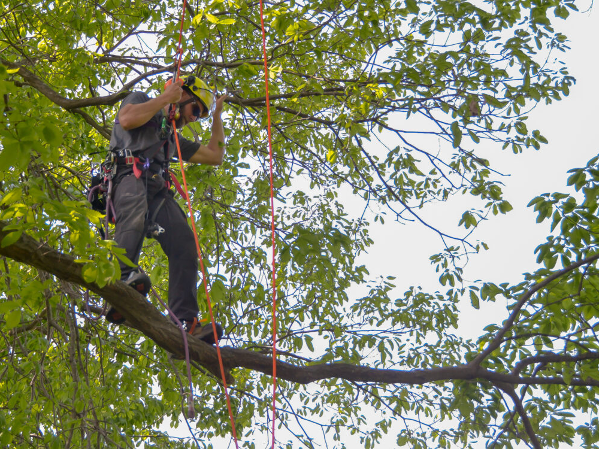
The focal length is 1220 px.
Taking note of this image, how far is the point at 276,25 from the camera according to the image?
7606 millimetres

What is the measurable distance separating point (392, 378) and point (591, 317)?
4.59 ft

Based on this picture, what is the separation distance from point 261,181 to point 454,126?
121 inches

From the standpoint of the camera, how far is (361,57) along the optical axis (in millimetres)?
12422

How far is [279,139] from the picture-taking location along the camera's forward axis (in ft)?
35.0

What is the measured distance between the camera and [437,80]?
7.45m

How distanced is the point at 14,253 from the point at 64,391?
2.80m

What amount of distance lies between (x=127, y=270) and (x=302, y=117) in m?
4.20

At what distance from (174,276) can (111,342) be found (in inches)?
92.0

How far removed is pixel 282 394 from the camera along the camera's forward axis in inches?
370

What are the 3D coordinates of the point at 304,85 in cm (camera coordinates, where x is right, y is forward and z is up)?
(3, 816, 93)

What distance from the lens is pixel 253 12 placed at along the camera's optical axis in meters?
10.2

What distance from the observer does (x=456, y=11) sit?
24.7ft

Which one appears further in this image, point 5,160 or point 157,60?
point 157,60

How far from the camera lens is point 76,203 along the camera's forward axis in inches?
192

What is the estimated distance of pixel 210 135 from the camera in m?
8.68

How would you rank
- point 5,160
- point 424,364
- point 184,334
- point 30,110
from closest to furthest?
1. point 5,160
2. point 184,334
3. point 30,110
4. point 424,364

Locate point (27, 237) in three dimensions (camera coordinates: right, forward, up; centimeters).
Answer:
(-114, 511, -5)

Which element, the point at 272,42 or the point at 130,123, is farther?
the point at 272,42

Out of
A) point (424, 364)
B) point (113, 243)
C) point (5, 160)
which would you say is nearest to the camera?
point (5, 160)

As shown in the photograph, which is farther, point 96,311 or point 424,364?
point 424,364

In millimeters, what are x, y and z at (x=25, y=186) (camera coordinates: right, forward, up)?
(-1172, 5219, 163)

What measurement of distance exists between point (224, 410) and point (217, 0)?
4.26 m
